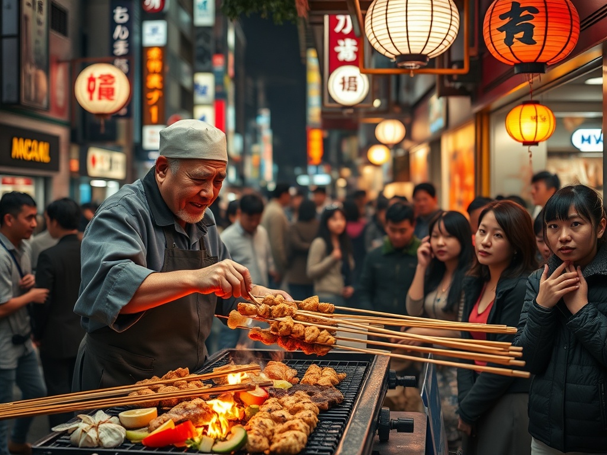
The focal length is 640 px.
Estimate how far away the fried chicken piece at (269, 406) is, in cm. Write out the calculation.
Edges: (259, 411), (281, 405)
Actual size ≈ 10.6 cm
Size in pixels = sqrt((281 - 259)^2 + (411 - 405)^2) = 23 px
Distance from the camera = focal length * actual size / size in pixels = 640 * 10.6 / 23 = 295.0 cm
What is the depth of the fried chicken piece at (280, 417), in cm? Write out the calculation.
Edges: (270, 416), (293, 416)
Actual size ≈ 10.0 cm
Size in pixels = 293 - 270 = 23 px
Distance from the camera = focal length * actual size / size in pixels = 640 * 10.0 / 23 = 278.3 cm
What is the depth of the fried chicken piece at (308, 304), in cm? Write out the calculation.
Edges: (298, 304), (319, 304)
Actual size ≈ 11.3 cm
Size in pixels = 319 - 298 = 21 px
Distance from the camera = focal length * actual size / size in pixels = 640 * 11.3 / 21 = 344.4 cm
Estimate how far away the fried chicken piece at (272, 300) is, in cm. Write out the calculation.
Edges: (261, 301), (282, 299)
Actual size ≈ 11.2 cm
Size in pixels = sqrt((282 - 261)^2 + (301 - 299)^2) = 21 px
Distance from the camera = focal length * actual size / size in pixels = 640 * 11.2 / 21 = 341.3 cm
